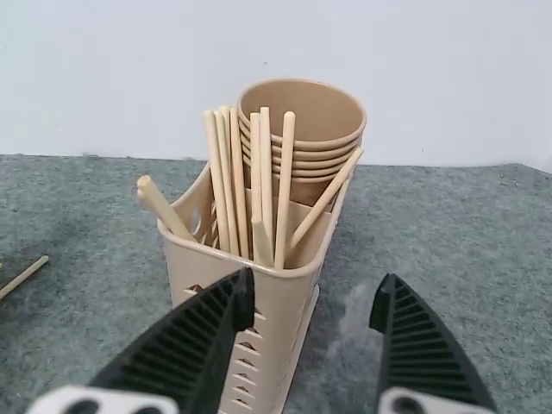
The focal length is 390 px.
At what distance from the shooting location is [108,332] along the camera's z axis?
11.73 inches

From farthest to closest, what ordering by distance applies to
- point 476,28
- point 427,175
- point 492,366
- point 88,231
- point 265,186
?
point 427,175, point 476,28, point 88,231, point 492,366, point 265,186

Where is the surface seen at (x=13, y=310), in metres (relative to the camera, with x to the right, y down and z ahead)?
(-0.212, 0.080, 0.303)

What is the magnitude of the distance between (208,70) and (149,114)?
0.09 m

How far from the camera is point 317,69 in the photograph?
0.45 m

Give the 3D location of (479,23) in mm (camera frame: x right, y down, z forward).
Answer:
(218, -205, 436)

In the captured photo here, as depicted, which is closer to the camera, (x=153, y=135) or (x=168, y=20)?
(x=168, y=20)

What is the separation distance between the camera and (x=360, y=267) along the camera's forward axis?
38.2 centimetres

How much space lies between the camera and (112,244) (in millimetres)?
368

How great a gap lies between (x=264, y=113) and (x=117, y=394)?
0.492 ft

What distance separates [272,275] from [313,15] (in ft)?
1.12

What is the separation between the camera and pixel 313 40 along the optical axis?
16.75 inches

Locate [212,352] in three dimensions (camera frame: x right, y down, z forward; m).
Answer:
(-0.017, 0.034, 0.091)

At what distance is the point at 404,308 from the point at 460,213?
40.8 centimetres

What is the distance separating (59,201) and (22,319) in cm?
14.8

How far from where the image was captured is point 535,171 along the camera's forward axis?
1.853ft

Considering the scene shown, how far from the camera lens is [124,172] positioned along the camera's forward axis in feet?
1.51

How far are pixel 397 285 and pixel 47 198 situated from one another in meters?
0.41

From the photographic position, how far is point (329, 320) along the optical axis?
1.086 ft

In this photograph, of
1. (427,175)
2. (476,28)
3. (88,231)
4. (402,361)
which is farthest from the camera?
(427,175)

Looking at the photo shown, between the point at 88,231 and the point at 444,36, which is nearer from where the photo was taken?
the point at 88,231

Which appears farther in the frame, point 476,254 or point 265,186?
point 476,254

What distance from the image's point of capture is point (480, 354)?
0.32 m
